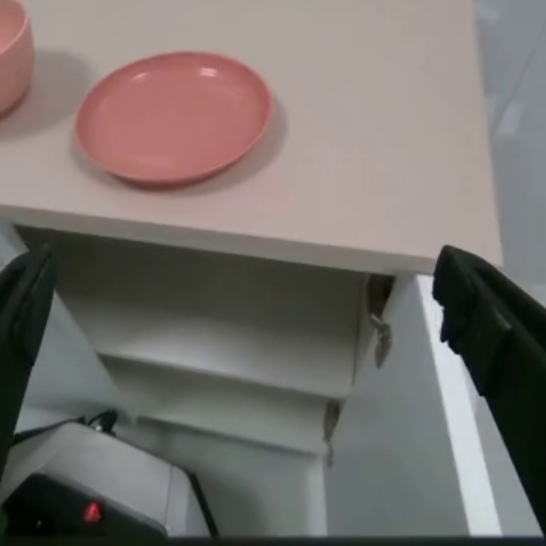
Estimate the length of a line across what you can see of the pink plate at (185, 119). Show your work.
Real size ≈ 16.6 cm
Edge pixels: (78, 119), (269, 119)
Apparent size = 269 − 78 = 191 px
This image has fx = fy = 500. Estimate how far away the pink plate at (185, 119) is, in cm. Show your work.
Depth = focal length × real size ÷ apparent size = 500 × 16.6 ÷ 191 = 43.5 cm
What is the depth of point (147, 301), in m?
0.76
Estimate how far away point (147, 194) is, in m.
0.39
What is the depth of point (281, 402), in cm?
90.3
